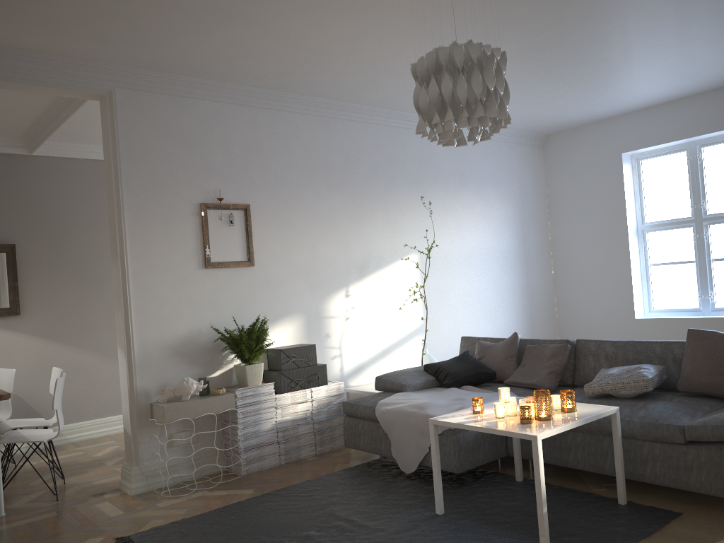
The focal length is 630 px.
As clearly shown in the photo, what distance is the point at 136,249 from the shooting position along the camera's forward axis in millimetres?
4173

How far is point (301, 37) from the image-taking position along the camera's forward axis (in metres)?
3.86

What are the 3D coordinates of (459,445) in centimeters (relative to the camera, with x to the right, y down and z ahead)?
(57, 97, 368)

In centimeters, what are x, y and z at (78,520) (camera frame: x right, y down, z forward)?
(-164, 139, 363)

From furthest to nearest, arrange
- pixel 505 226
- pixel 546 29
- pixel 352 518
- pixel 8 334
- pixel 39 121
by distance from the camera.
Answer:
pixel 505 226, pixel 8 334, pixel 39 121, pixel 546 29, pixel 352 518

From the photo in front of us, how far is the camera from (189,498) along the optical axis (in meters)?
3.89

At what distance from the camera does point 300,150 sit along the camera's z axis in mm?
5061

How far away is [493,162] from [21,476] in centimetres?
517

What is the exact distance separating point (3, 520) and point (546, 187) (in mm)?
6027

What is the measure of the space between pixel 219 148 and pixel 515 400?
109 inches

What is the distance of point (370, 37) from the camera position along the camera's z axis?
3950mm

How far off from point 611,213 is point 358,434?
12.8 feet

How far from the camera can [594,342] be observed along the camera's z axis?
14.3 ft

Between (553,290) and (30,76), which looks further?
(553,290)

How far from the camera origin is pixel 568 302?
23.1ft

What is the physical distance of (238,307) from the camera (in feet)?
15.2

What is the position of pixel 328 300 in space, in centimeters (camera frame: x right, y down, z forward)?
(-28, 15, 515)

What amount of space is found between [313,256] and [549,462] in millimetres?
2402

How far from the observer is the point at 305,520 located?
3.34 m

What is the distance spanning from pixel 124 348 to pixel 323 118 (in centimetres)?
245

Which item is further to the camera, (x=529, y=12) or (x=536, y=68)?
(x=536, y=68)

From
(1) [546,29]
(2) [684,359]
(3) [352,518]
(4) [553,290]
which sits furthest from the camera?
(4) [553,290]
